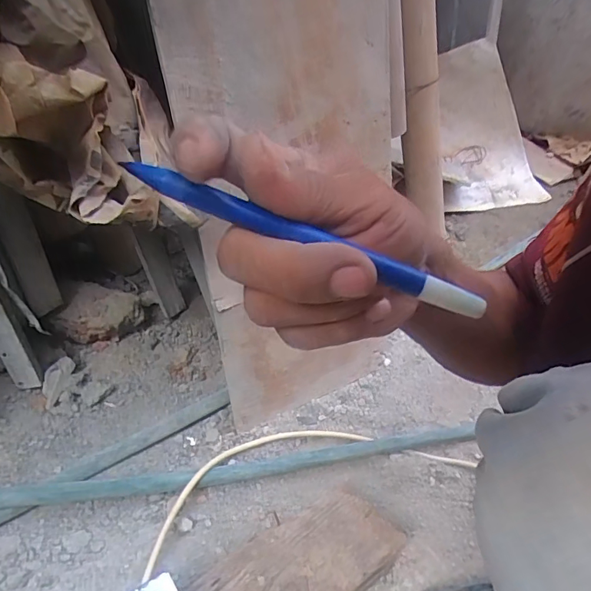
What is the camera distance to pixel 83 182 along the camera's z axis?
37.0 cm

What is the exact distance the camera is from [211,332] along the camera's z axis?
2.101ft

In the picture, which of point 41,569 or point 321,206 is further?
point 41,569

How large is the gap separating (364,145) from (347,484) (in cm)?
39.7

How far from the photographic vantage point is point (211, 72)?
0.415 meters

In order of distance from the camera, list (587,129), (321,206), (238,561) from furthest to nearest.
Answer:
(587,129), (238,561), (321,206)

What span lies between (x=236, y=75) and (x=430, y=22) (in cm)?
40.3

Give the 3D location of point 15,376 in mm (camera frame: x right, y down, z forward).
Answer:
(-323, 93, 540)

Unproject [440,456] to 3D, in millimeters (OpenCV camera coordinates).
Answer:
(187, 207, 603)

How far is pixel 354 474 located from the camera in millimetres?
571

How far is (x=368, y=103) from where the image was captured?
51.0 centimetres

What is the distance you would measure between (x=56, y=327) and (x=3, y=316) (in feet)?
0.298

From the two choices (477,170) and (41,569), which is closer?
(41,569)

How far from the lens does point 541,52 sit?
4.311ft

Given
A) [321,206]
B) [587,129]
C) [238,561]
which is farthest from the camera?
[587,129]

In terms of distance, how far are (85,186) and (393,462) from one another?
0.462 meters

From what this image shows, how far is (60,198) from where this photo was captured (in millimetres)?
419

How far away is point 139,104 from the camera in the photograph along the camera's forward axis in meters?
0.383

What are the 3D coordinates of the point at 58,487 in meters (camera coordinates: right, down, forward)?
(-0.240, 0.195, 0.475)

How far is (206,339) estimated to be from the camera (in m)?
0.635

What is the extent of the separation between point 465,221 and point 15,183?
2.708 ft

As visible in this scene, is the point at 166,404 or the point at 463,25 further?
the point at 463,25

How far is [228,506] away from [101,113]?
409mm
